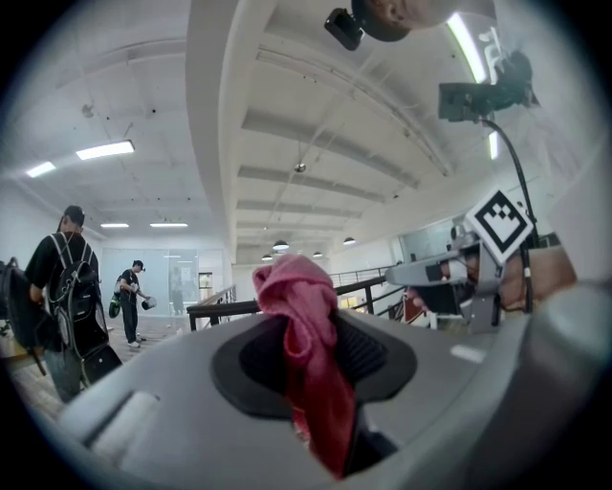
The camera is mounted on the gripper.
<question>Give me the depth of the spot at pixel (243, 279). Answer in meters. Round it.</question>
<answer>about 6.5 meters</answer>
<question>i need the depth for the spot at pixel (316, 161)
Answer in meters. Round it.</question>
<answer>about 2.6 meters</answer>
<question>please estimate depth for the spot at pixel (386, 255)
Answer in meters. Round it.</question>
<answer>about 5.7 meters</answer>
